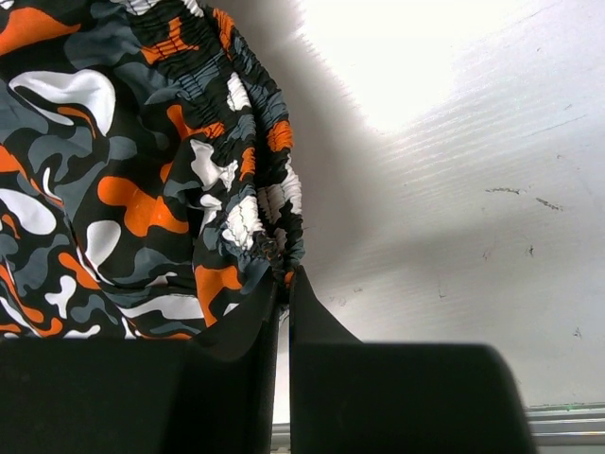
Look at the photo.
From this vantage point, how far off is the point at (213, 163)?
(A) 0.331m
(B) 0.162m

(B) 0.162m

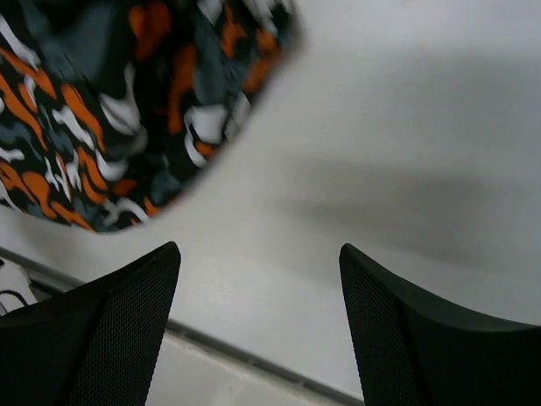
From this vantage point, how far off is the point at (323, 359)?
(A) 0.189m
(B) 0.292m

(B) 0.292m

